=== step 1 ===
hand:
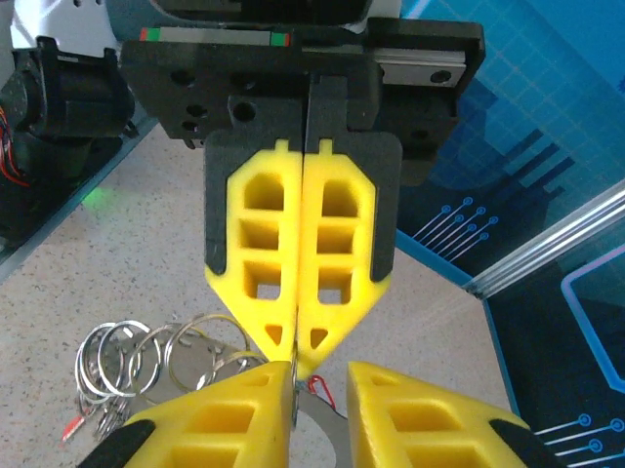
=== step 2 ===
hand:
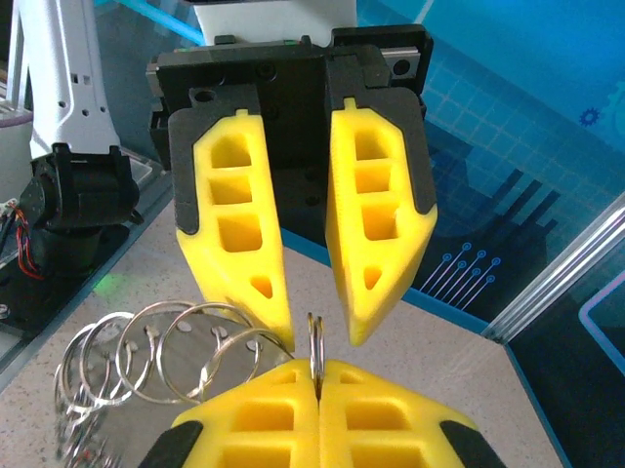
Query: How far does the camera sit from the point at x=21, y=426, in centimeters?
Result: It's 29.6cm away.
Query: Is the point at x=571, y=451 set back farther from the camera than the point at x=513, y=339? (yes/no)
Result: No
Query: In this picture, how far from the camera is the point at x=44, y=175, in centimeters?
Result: Maybe 33.8cm.
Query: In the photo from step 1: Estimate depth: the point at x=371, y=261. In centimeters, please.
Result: Maybe 10.2cm.
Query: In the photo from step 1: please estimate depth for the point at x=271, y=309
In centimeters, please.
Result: Around 10.2cm.
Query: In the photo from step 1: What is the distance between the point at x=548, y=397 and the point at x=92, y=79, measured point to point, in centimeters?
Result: Roughly 77.5cm in a straight line.
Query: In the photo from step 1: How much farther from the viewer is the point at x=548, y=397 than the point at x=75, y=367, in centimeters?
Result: 34.0cm, approximately.
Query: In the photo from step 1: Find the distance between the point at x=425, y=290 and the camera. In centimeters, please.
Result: Somewhere near 70.3cm.
